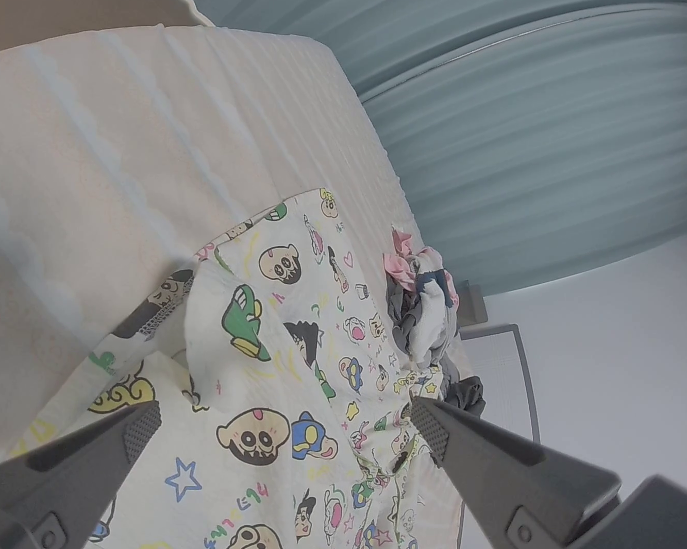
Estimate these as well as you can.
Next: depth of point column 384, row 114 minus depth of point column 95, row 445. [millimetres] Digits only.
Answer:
1154
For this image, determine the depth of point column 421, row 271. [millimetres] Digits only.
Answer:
646
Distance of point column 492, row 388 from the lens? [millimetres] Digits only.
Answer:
1563
